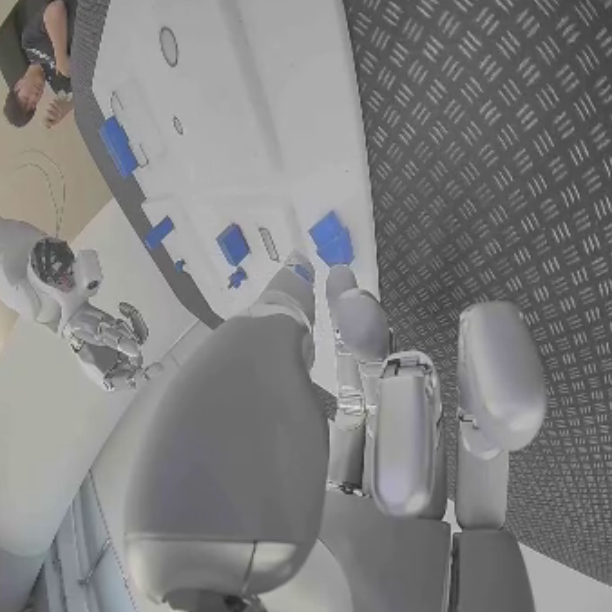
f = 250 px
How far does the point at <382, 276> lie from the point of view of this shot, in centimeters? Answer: 14.3
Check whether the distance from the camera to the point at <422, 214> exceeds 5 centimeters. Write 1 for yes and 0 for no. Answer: 1
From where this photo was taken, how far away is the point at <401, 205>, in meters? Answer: 0.109
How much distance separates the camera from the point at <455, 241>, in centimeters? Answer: 9.9
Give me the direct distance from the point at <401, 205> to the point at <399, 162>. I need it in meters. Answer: 0.018
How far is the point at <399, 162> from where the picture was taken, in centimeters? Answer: 9.7
